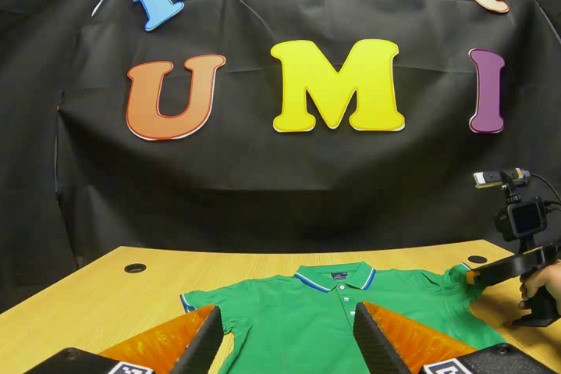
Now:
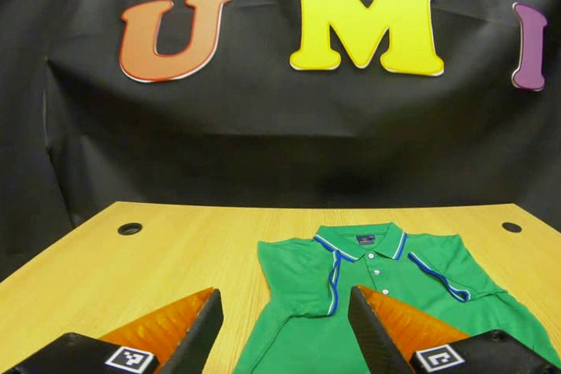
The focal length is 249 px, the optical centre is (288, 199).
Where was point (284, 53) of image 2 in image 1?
[268, 116]
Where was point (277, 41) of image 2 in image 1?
[262, 105]
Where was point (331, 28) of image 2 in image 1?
[307, 92]
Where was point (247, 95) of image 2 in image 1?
[242, 148]
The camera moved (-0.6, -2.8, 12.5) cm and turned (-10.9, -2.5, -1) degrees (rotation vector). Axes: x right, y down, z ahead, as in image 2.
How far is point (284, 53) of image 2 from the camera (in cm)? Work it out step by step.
In image 1: (268, 116)
Lens distortion: too large to triangulate
Depth ≈ 42.4 cm
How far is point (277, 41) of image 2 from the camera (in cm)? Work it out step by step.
In image 1: (262, 105)
Lens distortion: too large to triangulate
Depth ≈ 41.2 cm
